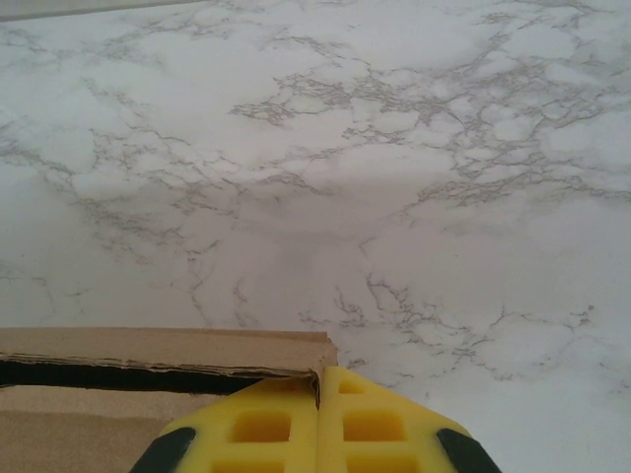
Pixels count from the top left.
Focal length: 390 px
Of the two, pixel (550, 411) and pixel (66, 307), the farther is pixel (66, 307).
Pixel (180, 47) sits 17 inches from the camera.
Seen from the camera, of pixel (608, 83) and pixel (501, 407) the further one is pixel (608, 83).
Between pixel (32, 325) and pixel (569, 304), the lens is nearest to pixel (569, 304).
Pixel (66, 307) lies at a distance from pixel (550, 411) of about 14 inches.
